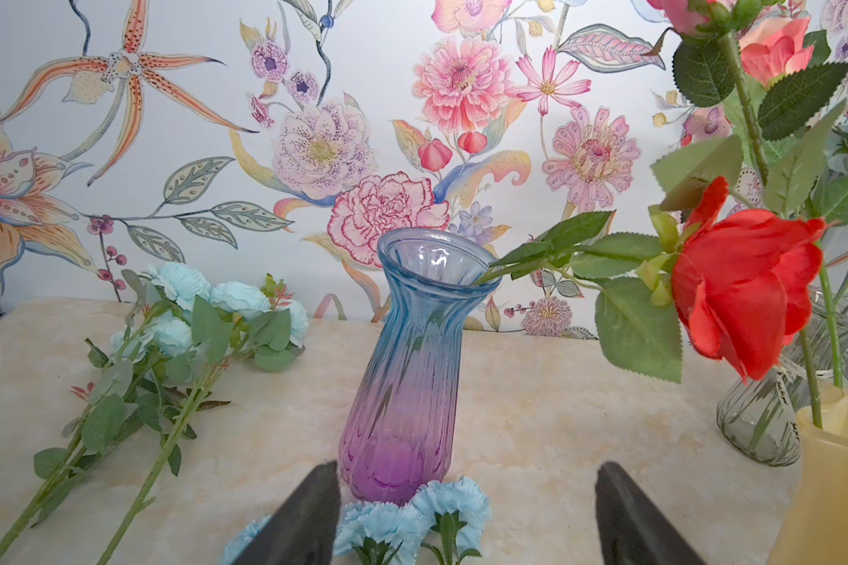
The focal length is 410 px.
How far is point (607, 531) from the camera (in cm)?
8.8
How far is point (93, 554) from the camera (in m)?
0.28
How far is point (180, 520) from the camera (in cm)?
31.3
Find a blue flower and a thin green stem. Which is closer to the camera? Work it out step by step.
Blue flower: pixel (460, 497), depth ≈ 32.6 cm
Thin green stem: pixel (730, 47), depth ≈ 21.3 cm
Depths: 21.3 < 32.6
Answer: thin green stem
